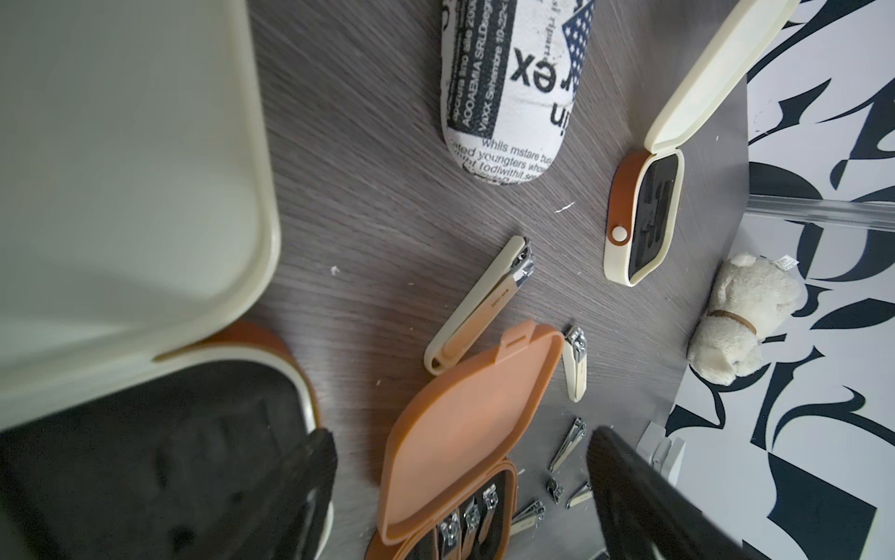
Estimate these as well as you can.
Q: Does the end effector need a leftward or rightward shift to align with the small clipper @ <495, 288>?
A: right
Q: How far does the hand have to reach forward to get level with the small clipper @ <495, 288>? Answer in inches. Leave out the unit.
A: 3.3
